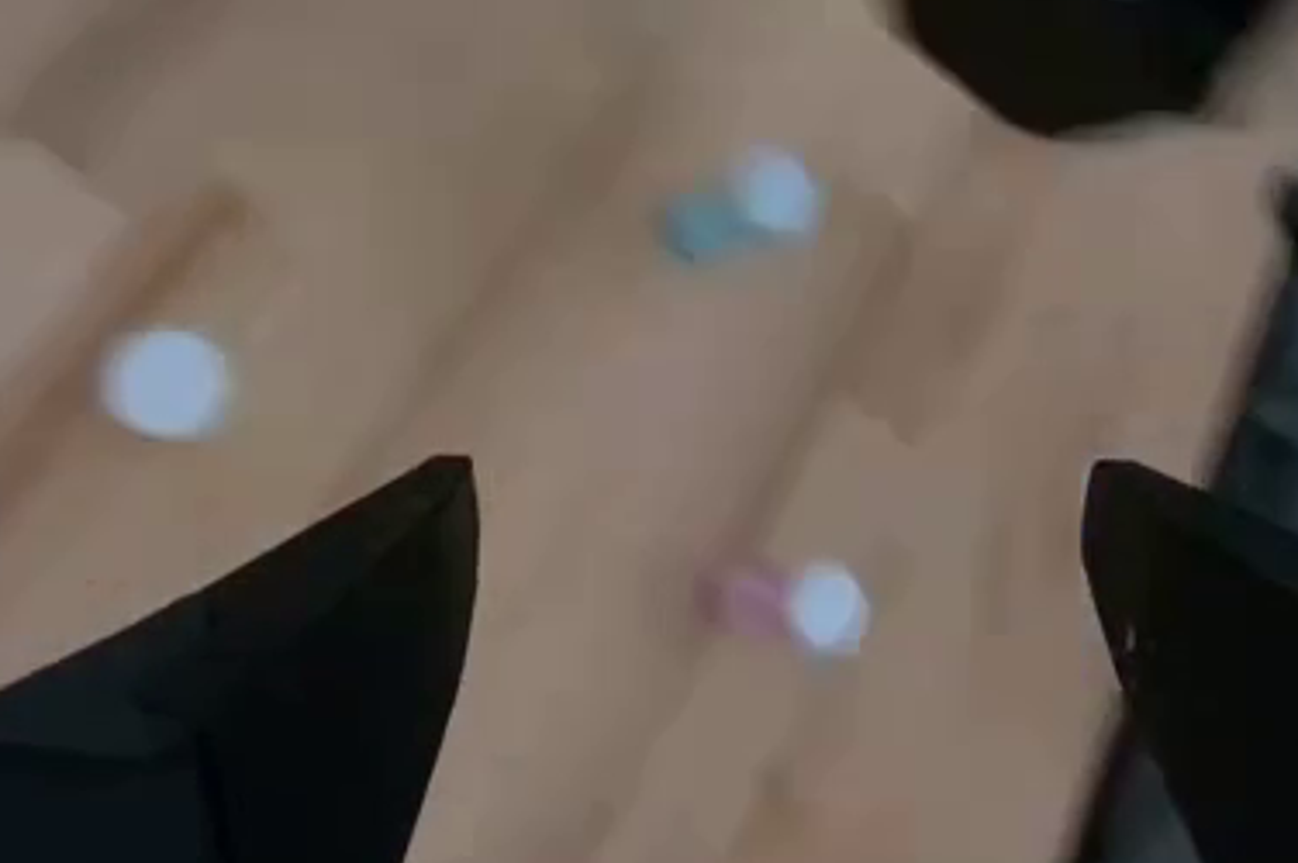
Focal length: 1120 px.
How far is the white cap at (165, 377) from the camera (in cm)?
27.2
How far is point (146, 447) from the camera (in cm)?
31.8
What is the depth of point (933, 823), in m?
0.432
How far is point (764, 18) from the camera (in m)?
0.446
